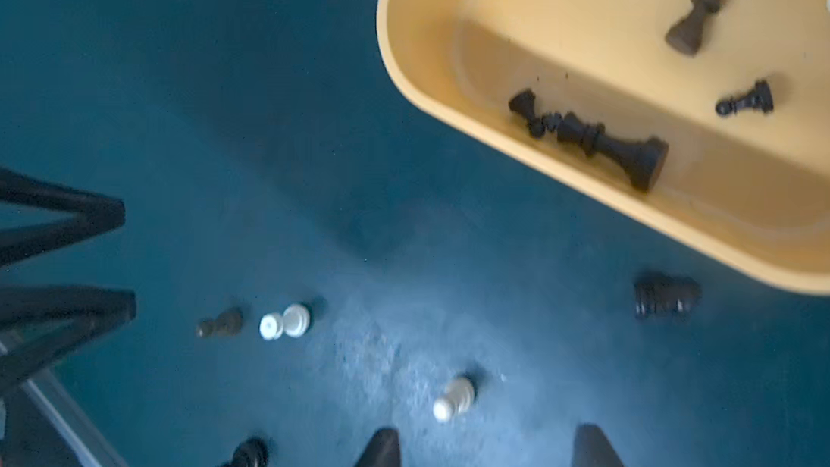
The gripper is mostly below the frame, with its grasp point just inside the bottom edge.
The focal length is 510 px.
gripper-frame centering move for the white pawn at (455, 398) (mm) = left 9 and down 136
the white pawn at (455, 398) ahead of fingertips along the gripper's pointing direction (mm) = 133
